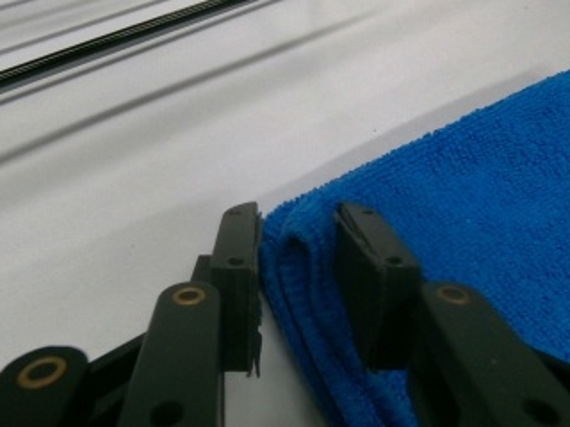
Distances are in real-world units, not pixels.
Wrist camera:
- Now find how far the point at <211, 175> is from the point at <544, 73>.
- 150 millimeters
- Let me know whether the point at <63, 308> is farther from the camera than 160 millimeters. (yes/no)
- No
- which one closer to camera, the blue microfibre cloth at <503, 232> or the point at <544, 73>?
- The blue microfibre cloth at <503, 232>
